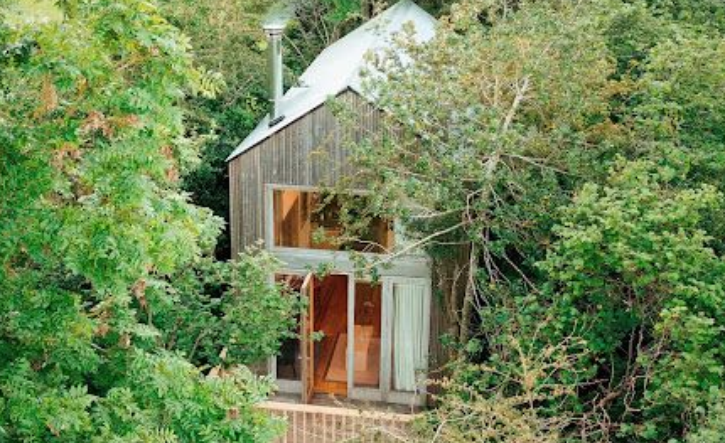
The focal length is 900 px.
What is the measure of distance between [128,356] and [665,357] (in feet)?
16.7

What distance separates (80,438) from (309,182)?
7.08 meters

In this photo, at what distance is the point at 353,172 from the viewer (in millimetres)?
13147

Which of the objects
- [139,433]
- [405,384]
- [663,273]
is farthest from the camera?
[405,384]

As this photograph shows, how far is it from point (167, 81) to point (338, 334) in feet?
25.8

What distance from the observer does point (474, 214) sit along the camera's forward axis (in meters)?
11.8

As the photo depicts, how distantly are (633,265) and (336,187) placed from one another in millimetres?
4461

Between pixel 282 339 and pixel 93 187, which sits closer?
pixel 93 187

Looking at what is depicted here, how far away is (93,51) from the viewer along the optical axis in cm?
684

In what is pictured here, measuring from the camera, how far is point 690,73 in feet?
40.1

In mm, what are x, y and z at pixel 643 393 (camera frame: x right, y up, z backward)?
(2891, -1779, -9425)

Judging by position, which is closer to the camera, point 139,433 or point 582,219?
point 139,433

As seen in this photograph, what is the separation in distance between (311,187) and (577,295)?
17.2ft

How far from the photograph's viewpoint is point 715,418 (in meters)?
7.67

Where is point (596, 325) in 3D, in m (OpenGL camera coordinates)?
(2.46, -1.11, -9.62)

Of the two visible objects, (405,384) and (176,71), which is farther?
(405,384)

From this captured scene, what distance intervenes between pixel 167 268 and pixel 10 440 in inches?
73.8

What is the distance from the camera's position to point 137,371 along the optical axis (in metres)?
7.81

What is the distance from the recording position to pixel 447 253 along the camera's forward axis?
12252 millimetres

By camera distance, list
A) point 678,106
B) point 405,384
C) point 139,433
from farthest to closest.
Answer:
point 405,384 → point 678,106 → point 139,433

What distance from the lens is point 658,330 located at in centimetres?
872

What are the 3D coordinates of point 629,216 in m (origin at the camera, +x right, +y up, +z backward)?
(2.80, 0.05, -9.64)

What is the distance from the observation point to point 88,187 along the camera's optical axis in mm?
7646
